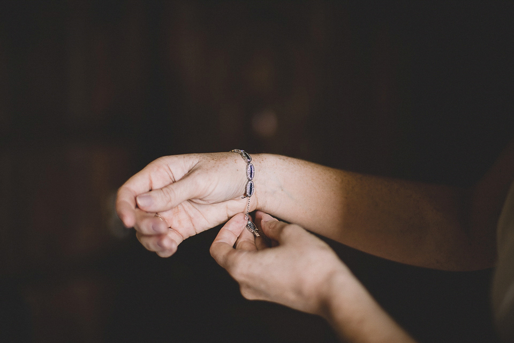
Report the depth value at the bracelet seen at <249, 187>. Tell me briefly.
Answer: It's about 288 millimeters away.
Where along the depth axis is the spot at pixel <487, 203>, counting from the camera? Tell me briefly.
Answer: Estimated at 261 millimeters.
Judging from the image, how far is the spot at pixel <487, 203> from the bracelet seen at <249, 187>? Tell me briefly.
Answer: Best guess: 209 millimeters.
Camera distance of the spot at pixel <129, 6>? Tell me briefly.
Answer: The camera is 418 millimeters from the spot at pixel <129, 6>.
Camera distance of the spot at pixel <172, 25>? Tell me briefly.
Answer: About 430 millimeters from the camera.
